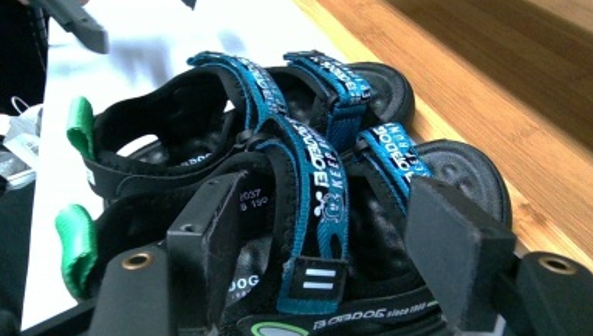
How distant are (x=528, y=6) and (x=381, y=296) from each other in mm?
290

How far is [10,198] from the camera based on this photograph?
374 millimetres

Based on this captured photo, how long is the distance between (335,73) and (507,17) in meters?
0.202

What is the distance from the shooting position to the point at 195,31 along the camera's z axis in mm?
351

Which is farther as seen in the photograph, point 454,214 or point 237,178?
point 237,178

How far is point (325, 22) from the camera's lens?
30.3cm

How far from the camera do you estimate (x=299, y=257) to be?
10.8 cm

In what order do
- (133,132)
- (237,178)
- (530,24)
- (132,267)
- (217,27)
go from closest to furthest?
(132,267)
(237,178)
(133,132)
(530,24)
(217,27)

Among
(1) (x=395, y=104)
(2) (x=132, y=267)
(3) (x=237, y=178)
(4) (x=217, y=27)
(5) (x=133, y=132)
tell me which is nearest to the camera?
(2) (x=132, y=267)

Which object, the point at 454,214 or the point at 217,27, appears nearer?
the point at 454,214

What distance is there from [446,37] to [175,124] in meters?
0.220

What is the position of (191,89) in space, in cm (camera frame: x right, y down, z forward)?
(-5.6, -4.2, 17.7)

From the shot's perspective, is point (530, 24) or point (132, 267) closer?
point (132, 267)

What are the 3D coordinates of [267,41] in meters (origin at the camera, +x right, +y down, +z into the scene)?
(-0.028, -0.119, 0.316)

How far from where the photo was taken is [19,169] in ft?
3.718

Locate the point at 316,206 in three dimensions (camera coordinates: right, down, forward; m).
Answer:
(0.007, 0.013, 0.116)

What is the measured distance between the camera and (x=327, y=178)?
122 mm

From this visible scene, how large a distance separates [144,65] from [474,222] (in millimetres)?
335

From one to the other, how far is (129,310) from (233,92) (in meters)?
0.109

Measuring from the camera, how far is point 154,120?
0.179m

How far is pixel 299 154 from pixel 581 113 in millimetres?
195

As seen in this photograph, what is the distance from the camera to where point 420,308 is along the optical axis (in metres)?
0.113

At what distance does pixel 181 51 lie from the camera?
1.088 ft
